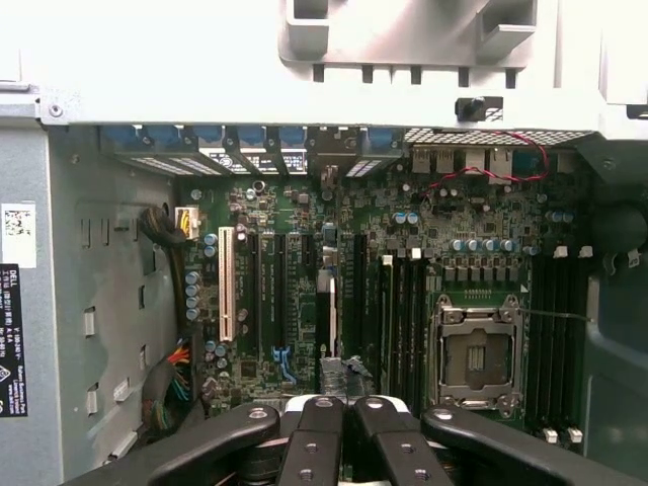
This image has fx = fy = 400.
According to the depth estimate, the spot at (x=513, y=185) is 12 inches from the camera.
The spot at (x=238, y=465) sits 4 inches from the camera.
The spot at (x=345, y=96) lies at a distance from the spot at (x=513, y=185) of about 8 inches.
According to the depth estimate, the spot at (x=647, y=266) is 11 inches from the camera.
